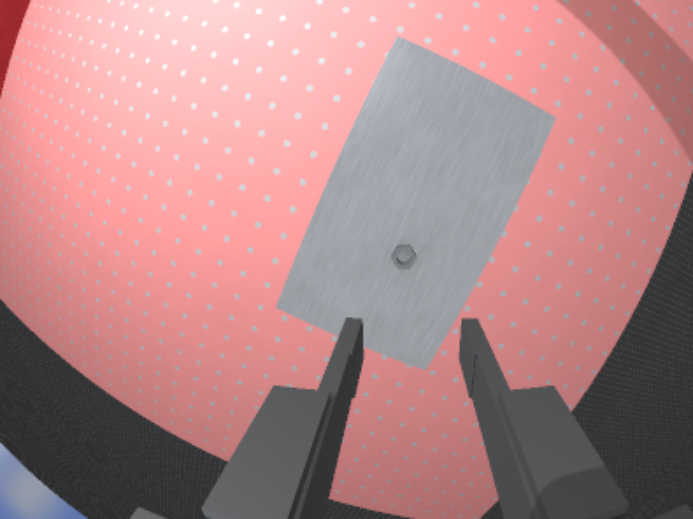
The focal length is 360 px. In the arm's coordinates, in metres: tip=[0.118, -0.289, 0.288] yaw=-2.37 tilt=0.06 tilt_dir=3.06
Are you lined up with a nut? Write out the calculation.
Nut: pixel (404, 263)
Going straight down, the gripper lands at: (399, 218)
Gap right in the image ≈ 0.006 m
Gap up in the image ≈ -0.053 m
Image right, in the arm's axes = (cos(yaw), sin(yaw)) = (cos(-2.37), sin(-2.37)) = (-0.717, -0.697)
Image up, in the arm's axes = (-sin(yaw), cos(yaw)) = (0.697, -0.717)
Move = gap right * image right + gap up * image up = 0.006 * (-0.717, -0.697) + (-0.053) * (0.697, -0.717) = (-0.041, 0.034) m
New position = tip + move = (0.118, -0.289) + (-0.041, 0.034) = (0.077, -0.255) m
Distance to move = sqrt((-0.041)^2 + 0.034^2) = 0.053 m
Lined up (within 0.02 m)? 0.053 >= 0.02, so no
